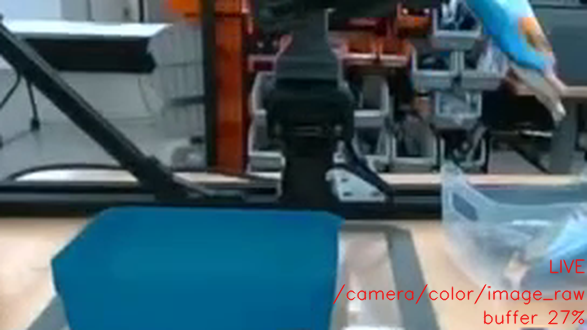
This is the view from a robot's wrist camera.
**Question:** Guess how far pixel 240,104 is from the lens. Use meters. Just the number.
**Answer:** 2.65

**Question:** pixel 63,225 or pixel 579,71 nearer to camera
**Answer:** pixel 63,225

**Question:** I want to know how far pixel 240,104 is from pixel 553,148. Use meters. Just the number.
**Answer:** 1.20

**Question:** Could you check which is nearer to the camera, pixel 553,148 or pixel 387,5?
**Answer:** pixel 387,5

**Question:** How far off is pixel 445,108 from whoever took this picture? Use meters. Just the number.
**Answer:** 2.35

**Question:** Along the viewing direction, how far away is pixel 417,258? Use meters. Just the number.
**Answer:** 0.64

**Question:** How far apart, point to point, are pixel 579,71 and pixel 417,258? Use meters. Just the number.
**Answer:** 1.88

